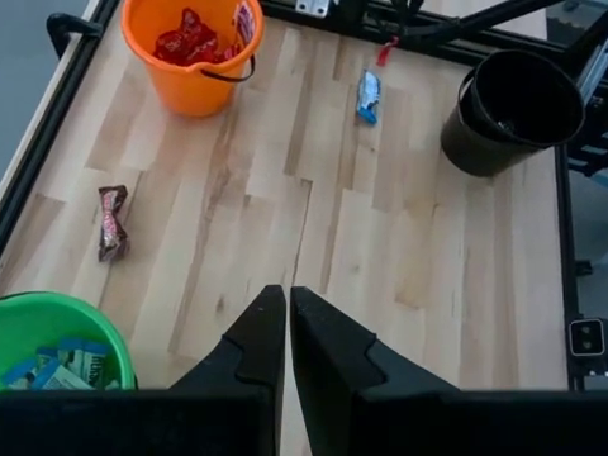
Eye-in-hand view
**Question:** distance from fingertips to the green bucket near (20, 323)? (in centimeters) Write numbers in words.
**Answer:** thirty-six centimetres

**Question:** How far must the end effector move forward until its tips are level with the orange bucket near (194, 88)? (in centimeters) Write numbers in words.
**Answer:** forty-three centimetres

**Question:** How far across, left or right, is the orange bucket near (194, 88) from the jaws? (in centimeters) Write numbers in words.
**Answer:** left eight centimetres

